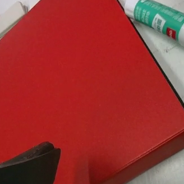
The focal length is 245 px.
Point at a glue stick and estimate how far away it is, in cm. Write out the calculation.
Location: (171, 24)
Opposite edges: (166, 35), (178, 10)
Size in pixels = √((178 − 166)² + (35 − 10)²) = 28 px
True size ≈ 1.9 cm
Distance = focal length × true size ÷ size in pixels = 245 × 1.9 ÷ 28 = 16.6 cm
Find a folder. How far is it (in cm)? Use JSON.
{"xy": [50, 91], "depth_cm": 21.5}
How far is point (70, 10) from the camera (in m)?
0.24
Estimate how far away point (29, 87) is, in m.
0.23
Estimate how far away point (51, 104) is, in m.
0.21
